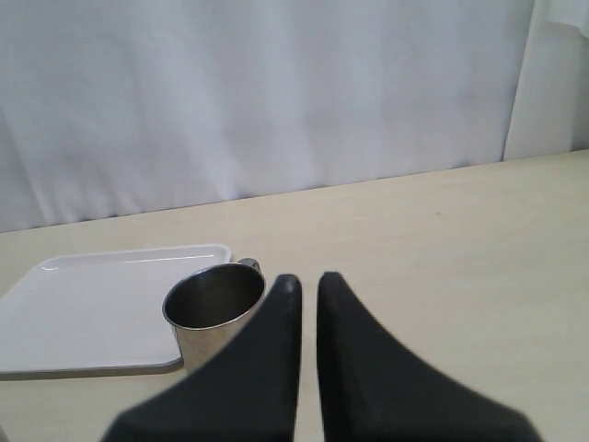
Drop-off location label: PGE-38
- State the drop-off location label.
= The drop-off location label is PGE-38.
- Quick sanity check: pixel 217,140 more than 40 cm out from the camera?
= Yes.
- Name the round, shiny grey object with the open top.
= A metal cup
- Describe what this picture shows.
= A shallow white tray and a round metallic cup sit on a pale wood-toned table in front of a whitish curtain, with dark gripper fingers in the foreground.
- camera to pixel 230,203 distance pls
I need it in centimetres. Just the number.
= 72.0
